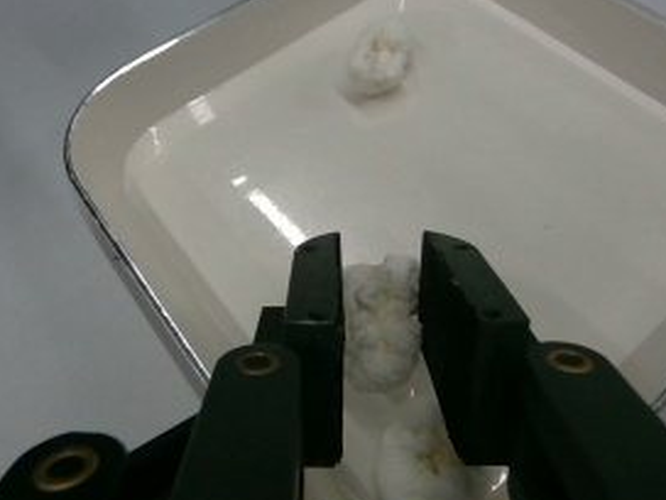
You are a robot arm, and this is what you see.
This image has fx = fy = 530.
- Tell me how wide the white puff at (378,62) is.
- 1.7 centimeters
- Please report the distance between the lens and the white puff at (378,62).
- 15.3 centimeters
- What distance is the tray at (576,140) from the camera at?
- 14.6 centimeters
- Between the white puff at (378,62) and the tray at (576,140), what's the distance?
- 5.9 centimeters
